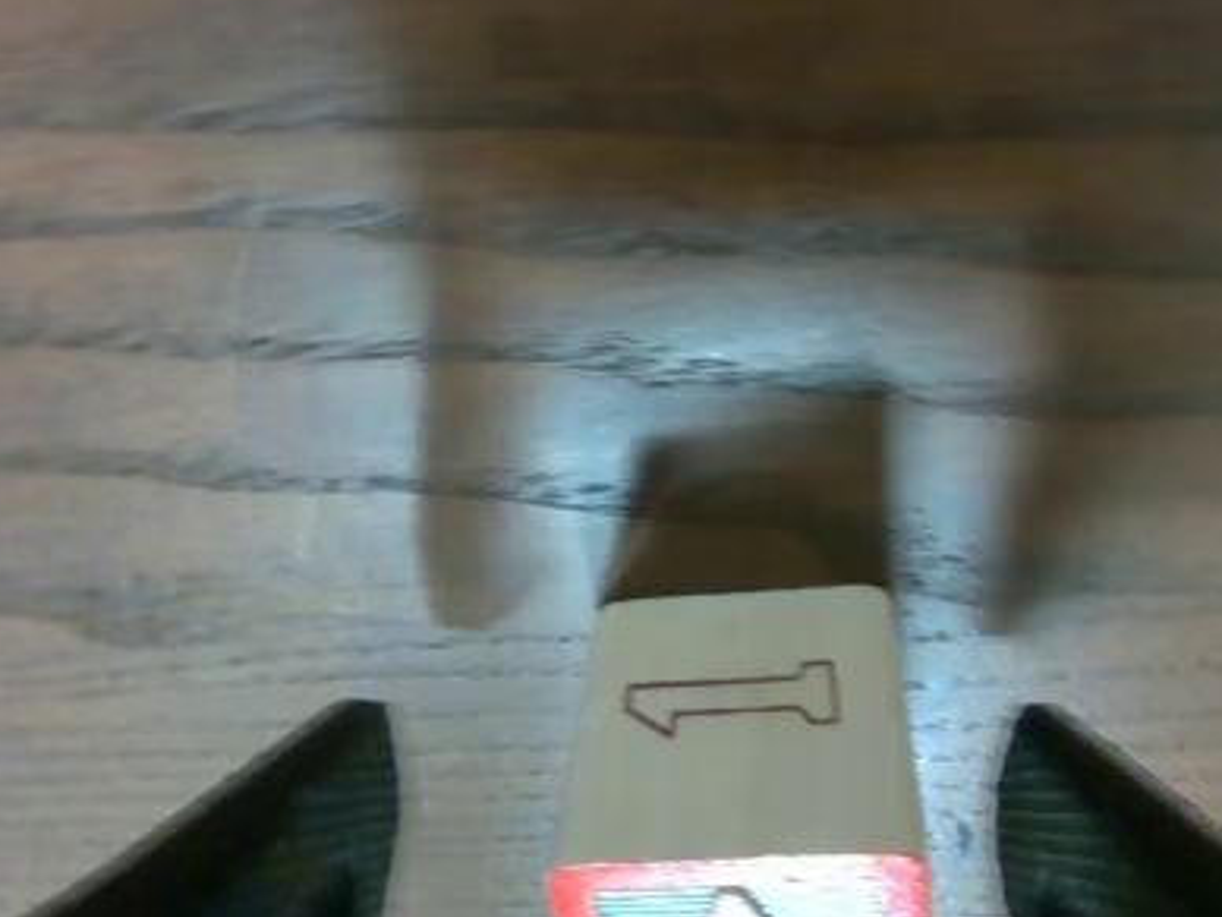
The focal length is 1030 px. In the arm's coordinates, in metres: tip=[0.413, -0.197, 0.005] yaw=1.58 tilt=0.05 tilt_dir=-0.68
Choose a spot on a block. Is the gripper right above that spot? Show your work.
Block: at (738, 849)
Going straight down, the gripper lands at: (677, 753)
Offset right in the image ≈ 0.005 m
Offset up in the image ≈ 0.008 m (as if seen from straight overhead; perspective puts the point's pixel below the landing spot)
Image right, in the arm's axes = (cos(yaw), sin(yaw)) = (cos(1.58), sin(1.58)) = (-0.009, 1.000)
Image up, in the arm's axes = (-sin(yaw), cos(yaw)) = (-1.000, -0.009)
Move = offset right × image right + offset up × image up = 0.005 × (-0.009, 1.000) + 0.008 × (-1.000, -0.009) = (-0.008, 0.005) m
New position = tip + move = (0.413, -0.197) + (-0.008, 0.005) = (0.405, -0.192) m
Length of the move = √((-0.008)² + 0.005²) = 0.009 m
Lined up (within 0.02 m)? 0.009 < 0.02, so yes
